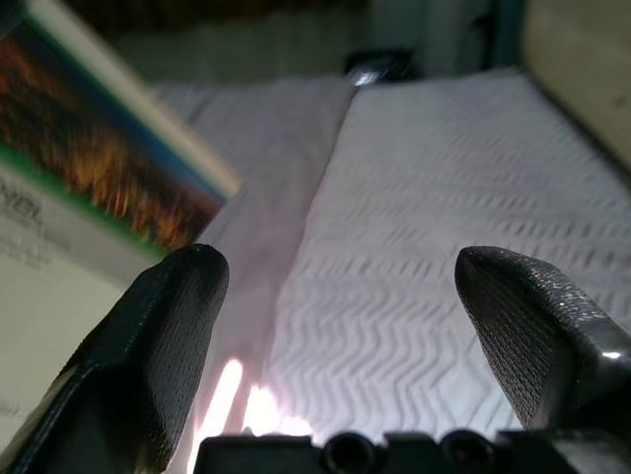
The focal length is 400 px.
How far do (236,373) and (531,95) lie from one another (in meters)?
0.891

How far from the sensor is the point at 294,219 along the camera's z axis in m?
0.602

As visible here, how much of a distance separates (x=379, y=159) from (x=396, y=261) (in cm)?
30.1

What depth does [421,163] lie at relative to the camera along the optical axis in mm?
731

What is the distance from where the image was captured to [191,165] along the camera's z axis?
335 mm

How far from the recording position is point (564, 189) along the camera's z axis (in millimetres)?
607

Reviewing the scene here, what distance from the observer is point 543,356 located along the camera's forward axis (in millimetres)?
68

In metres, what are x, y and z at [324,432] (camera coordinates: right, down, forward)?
(0.010, 0.181, 0.372)

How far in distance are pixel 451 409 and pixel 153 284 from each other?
1.178 ft

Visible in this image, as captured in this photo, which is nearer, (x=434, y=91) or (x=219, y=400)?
(x=219, y=400)

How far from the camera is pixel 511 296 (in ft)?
0.255

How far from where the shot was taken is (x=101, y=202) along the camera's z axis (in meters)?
0.299

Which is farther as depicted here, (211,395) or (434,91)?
(434,91)

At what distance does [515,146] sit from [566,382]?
2.518 ft

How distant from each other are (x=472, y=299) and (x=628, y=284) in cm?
47.3

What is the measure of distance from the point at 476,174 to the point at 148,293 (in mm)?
686

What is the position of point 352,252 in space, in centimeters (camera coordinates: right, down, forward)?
(5.3, 2.2, 55.5)

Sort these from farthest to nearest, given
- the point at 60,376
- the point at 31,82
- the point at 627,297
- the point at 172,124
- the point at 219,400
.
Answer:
the point at 627,297 → the point at 219,400 → the point at 172,124 → the point at 31,82 → the point at 60,376

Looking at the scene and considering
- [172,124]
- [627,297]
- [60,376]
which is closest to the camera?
[60,376]

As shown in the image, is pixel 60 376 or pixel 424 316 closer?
pixel 60 376

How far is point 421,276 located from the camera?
0.499 m

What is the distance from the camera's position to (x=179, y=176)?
332 millimetres

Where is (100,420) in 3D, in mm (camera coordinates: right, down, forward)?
(-32, 28, 60)
